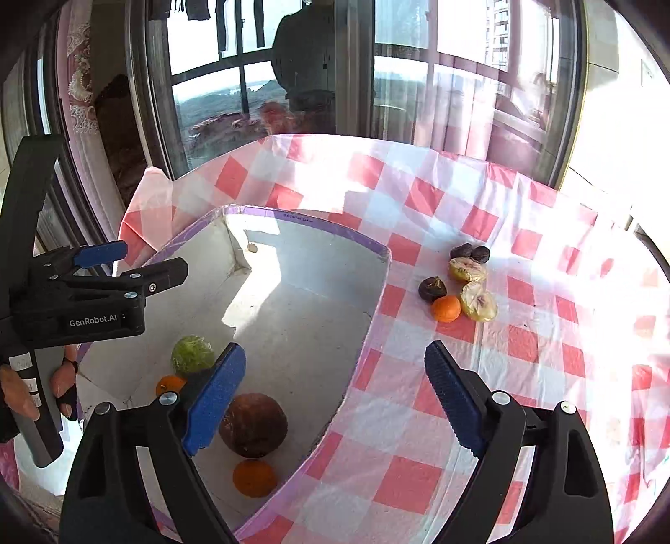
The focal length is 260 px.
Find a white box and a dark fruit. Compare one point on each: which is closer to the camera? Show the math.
White box: pixel (379, 250), depth: about 25.6 cm
Dark fruit: pixel (432, 288), depth: about 34.2 cm
Compare the depths: 25.6 < 34.2
Closer to the camera: white box
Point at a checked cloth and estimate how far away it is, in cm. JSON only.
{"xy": [401, 481], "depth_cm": 19.1}
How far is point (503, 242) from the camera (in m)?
0.392
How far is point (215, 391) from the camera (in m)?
0.081
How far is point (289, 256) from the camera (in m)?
0.340
